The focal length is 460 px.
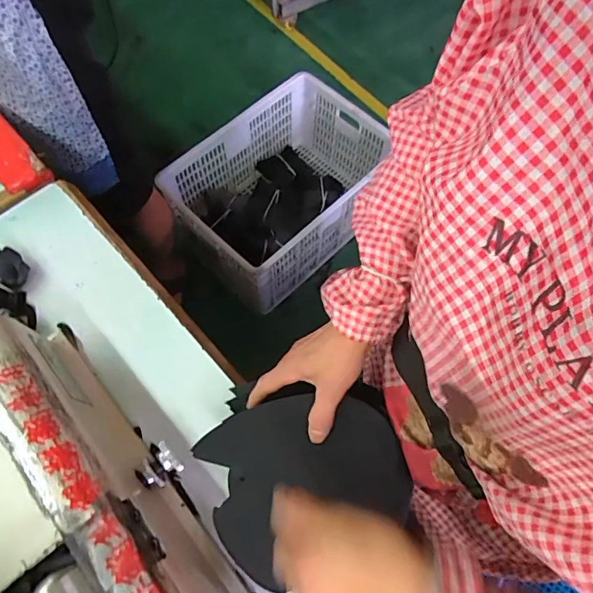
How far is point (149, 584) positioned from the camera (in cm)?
34.8

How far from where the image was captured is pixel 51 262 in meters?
0.606

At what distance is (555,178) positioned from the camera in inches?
8.90

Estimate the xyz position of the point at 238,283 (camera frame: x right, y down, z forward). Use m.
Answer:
(-0.171, -0.038, 1.373)

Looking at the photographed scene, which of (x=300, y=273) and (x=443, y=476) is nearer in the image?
(x=443, y=476)

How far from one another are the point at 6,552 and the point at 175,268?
0.985 meters

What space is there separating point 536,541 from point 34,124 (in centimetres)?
85.4

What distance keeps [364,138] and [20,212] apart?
40.77 inches

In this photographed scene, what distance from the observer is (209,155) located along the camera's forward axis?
1.319 meters

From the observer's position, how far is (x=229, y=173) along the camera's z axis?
56.49 inches

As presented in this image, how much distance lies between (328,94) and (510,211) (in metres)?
1.265

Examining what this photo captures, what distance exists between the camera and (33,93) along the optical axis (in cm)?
70.2

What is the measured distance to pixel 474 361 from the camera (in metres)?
0.283

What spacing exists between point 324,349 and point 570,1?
0.974ft

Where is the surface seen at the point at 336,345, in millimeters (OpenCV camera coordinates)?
(36, 44, 418)

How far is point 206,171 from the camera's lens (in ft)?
4.454

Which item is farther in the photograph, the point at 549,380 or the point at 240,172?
the point at 240,172

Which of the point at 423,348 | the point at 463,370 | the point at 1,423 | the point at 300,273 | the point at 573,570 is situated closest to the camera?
the point at 573,570

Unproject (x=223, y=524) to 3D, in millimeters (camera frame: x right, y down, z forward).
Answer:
(-68, 211, 428)

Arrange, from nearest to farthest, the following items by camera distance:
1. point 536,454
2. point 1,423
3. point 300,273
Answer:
point 536,454 < point 1,423 < point 300,273

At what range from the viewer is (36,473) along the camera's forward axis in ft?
1.221

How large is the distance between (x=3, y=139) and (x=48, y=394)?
1.416 ft

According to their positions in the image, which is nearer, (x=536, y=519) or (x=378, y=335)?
(x=536, y=519)
